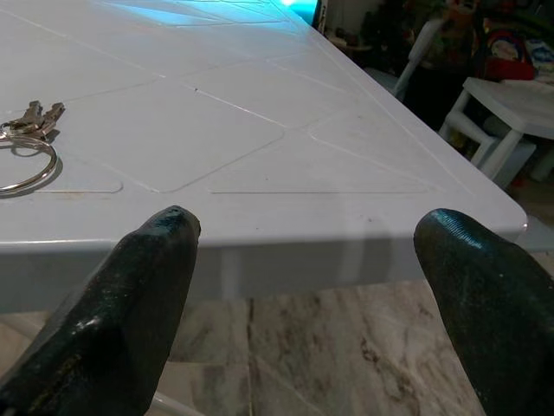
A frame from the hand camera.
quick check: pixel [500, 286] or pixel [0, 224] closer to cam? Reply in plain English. Pixel [500, 286], by the look of it.
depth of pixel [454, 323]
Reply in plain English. I'd estimate 82 mm.
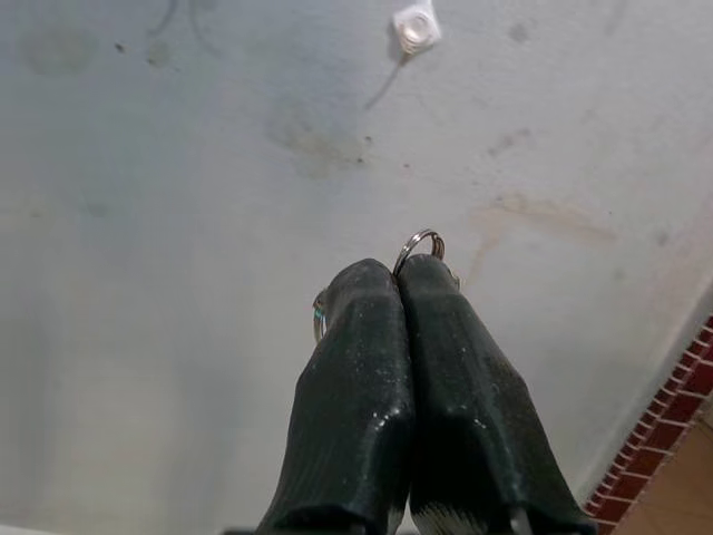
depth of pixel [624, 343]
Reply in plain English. I'd estimate 596 mm.
